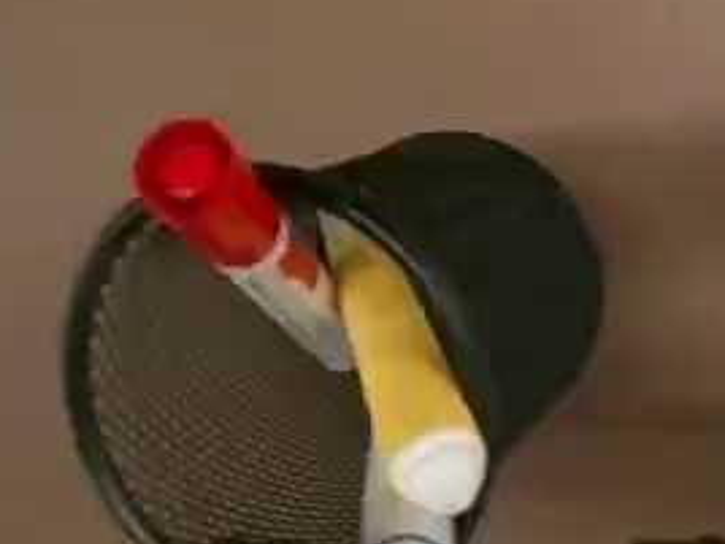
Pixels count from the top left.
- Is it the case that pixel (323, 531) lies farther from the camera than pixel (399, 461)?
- yes
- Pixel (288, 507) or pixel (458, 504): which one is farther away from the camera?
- pixel (288, 507)
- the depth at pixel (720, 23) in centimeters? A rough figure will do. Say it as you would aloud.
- twenty-three centimetres
